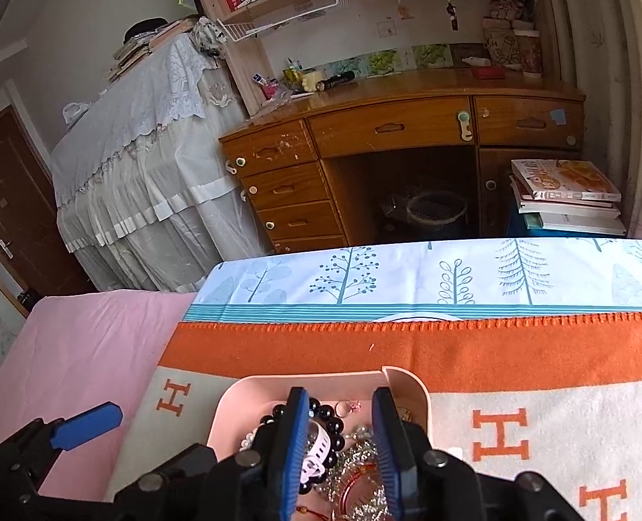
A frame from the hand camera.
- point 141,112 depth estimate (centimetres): 112.6
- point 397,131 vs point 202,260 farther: point 202,260
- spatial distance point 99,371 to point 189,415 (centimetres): 53.0
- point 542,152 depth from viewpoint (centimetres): 74.0
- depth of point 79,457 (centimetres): 44.4
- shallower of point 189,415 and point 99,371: point 189,415
